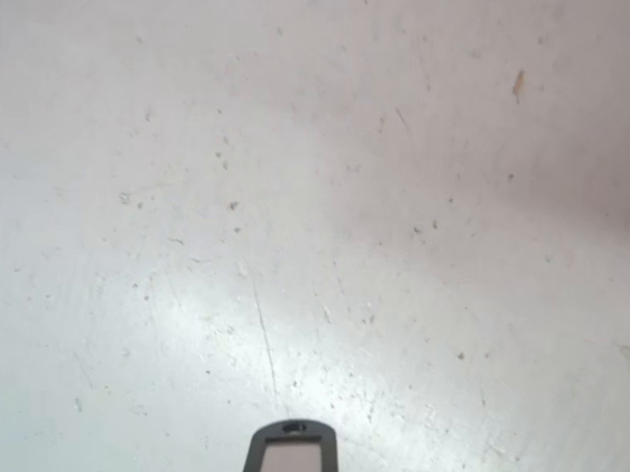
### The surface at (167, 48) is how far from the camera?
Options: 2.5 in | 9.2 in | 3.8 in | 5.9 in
9.2 in

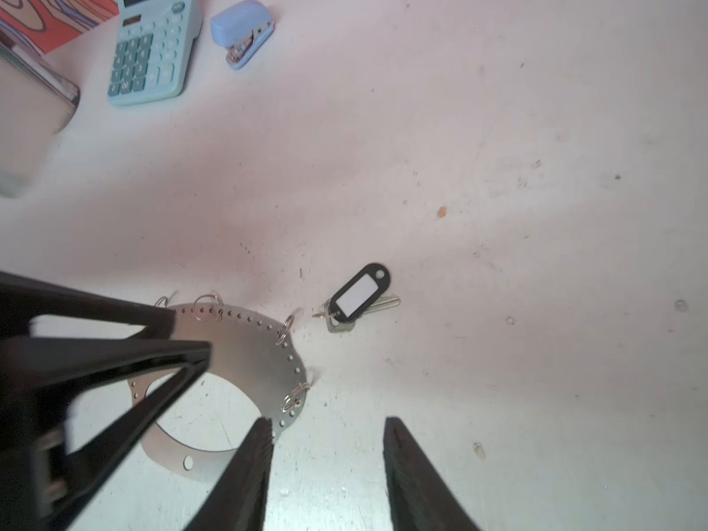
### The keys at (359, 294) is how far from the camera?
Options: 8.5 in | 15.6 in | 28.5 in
8.5 in

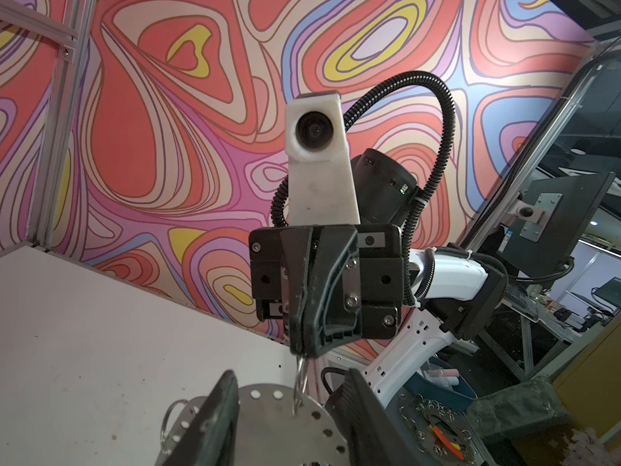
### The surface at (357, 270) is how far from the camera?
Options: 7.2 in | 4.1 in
7.2 in

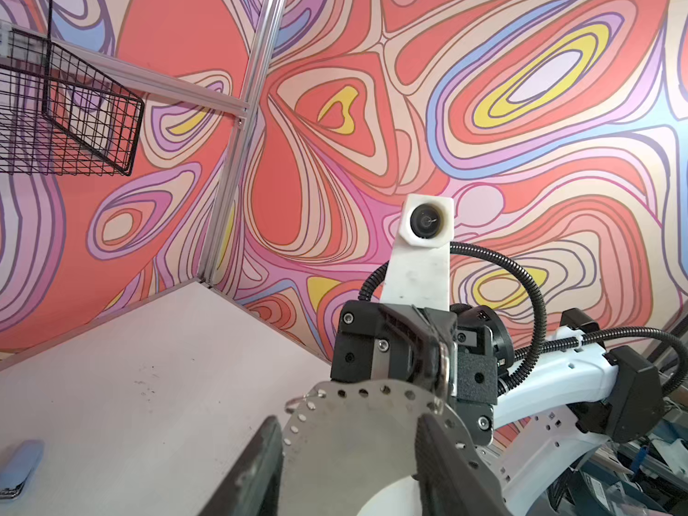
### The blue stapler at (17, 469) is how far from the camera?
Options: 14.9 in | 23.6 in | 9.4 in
14.9 in

